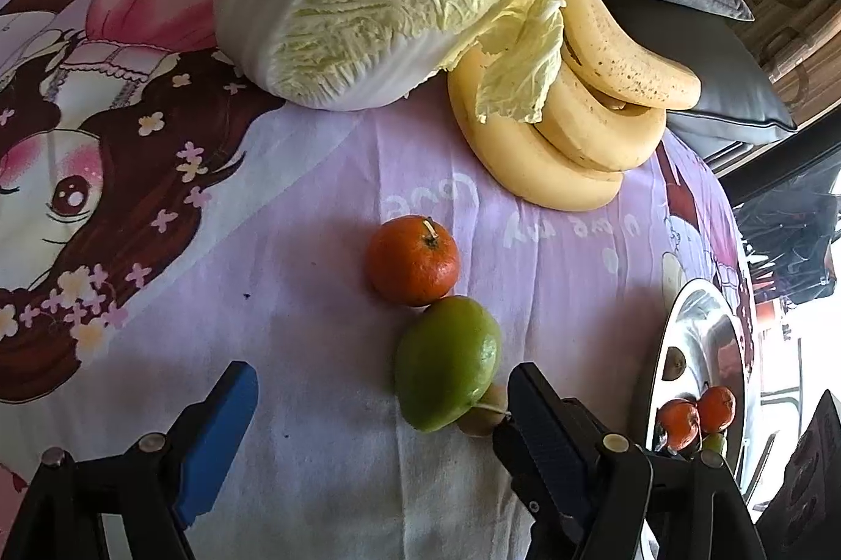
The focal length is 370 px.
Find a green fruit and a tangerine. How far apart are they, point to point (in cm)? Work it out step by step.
Green fruit: pixel (447, 353), depth ≈ 12.9 cm
Tangerine: pixel (413, 257), depth ≈ 13.8 cm
Offset in the image plane ≈ 3.6 cm
Depth offset = 13.8 - 12.9 = 0.9 cm
Distance = √(offset in the image plane² + depth offset²) = √(3.6² + 0.9²) = 3.7 cm
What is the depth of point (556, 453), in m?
0.077
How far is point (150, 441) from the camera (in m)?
0.065
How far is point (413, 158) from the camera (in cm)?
17.9
